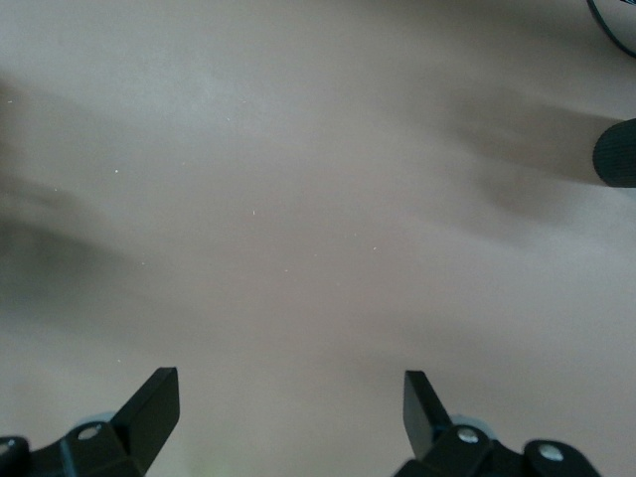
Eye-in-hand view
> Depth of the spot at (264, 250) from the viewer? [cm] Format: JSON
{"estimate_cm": 59.6}
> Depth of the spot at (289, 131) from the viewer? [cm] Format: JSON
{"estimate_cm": 57.0}
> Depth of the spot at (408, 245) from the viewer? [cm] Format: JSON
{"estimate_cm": 58.8}
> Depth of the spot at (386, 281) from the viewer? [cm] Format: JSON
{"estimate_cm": 59.7}
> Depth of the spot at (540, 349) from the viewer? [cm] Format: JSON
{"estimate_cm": 60.3}
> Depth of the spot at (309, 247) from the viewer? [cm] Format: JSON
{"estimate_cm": 59.3}
